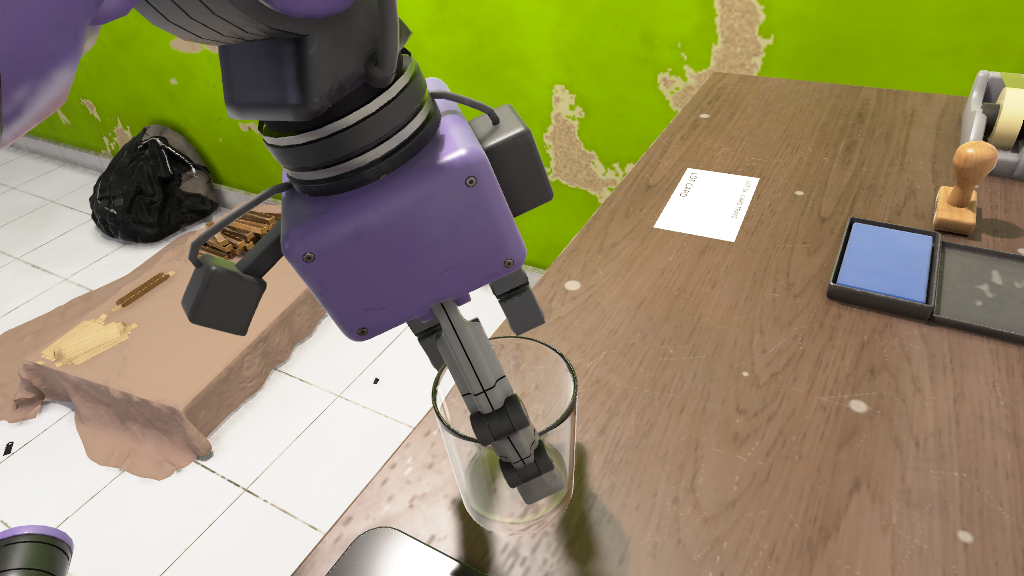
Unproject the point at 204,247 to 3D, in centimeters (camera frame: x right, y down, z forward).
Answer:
(-91.7, -12.1, 192.0)

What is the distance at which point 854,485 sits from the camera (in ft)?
1.270

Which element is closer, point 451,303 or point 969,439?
point 451,303

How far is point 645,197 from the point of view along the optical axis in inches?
26.41

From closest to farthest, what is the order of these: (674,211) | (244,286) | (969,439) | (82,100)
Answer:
(244,286) → (969,439) → (674,211) → (82,100)

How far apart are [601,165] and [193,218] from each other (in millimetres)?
1569

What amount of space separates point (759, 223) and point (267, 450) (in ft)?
4.101

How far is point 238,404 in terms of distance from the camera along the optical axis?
1583 mm

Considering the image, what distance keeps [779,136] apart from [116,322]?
5.448 feet

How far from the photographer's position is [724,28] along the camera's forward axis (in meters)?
1.192

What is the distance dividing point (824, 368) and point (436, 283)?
0.340 metres

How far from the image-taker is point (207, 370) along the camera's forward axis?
150.5cm

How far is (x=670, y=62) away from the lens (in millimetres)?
1279

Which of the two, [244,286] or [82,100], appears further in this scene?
[82,100]

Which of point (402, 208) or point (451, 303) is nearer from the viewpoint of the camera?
point (402, 208)

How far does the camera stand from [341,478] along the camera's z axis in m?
1.397

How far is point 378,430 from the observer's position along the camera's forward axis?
1.495 m

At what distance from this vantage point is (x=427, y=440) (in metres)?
0.442

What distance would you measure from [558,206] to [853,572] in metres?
1.337

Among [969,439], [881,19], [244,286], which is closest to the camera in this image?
[244,286]

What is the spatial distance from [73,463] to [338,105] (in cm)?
166.7

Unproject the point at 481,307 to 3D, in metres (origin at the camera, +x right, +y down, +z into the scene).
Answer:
(-0.086, 0.055, 1.819)

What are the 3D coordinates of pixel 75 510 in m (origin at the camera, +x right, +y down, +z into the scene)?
(-0.941, 0.480, 1.389)
